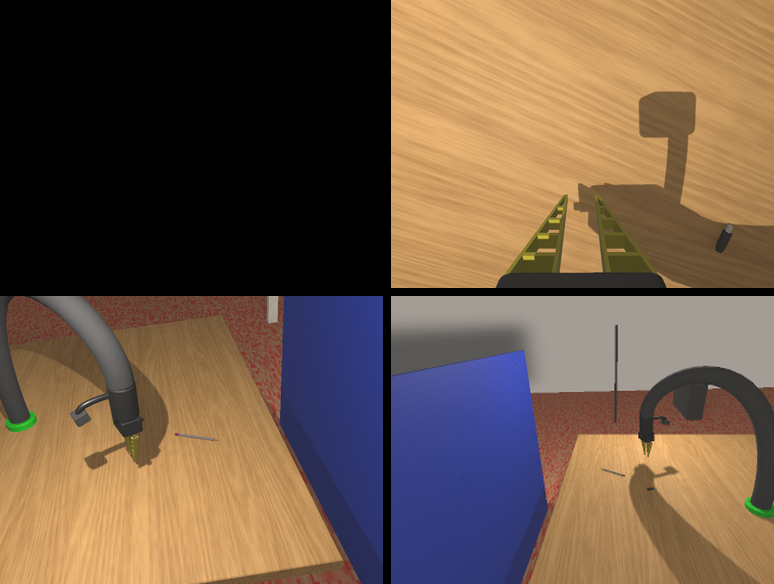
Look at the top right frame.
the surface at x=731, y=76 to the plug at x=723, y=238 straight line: 20.3cm.
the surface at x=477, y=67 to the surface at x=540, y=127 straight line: 8.4cm.
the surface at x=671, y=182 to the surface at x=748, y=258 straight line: 17.7cm.
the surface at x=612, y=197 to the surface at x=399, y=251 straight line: 27.7cm.
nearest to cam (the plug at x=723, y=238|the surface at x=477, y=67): The surface at x=477, y=67.
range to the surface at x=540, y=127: 18.8cm.
